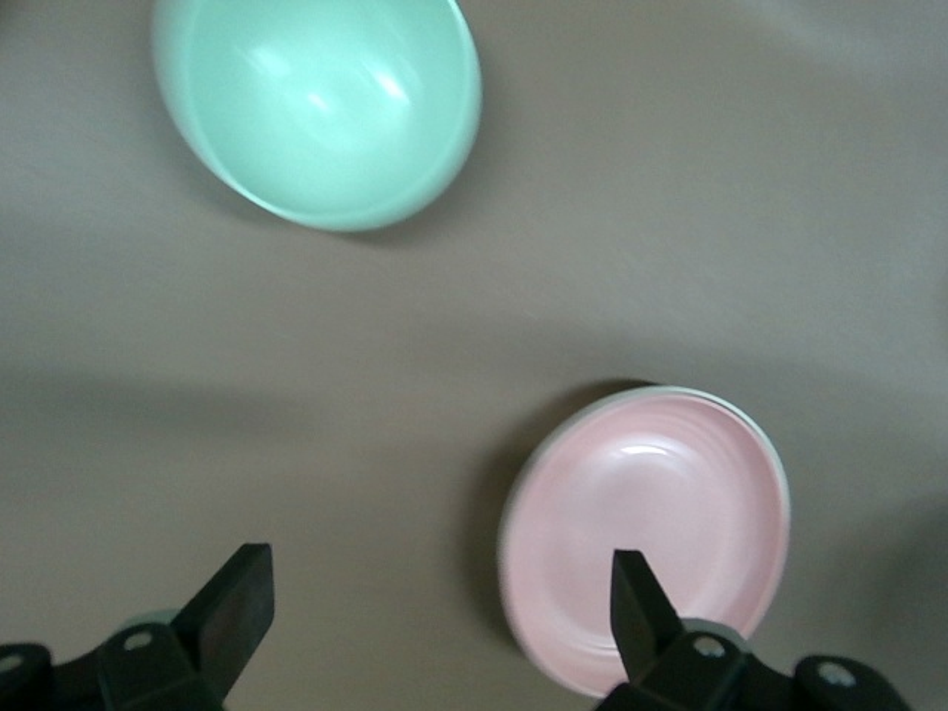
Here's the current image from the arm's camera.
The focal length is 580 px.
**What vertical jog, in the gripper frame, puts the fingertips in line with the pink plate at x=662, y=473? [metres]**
0.024 down

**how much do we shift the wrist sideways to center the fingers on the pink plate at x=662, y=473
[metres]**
0.125 to the right

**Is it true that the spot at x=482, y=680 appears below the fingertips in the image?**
yes

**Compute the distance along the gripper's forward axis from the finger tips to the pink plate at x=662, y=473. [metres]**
0.193

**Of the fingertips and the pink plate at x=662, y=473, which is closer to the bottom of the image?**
the fingertips

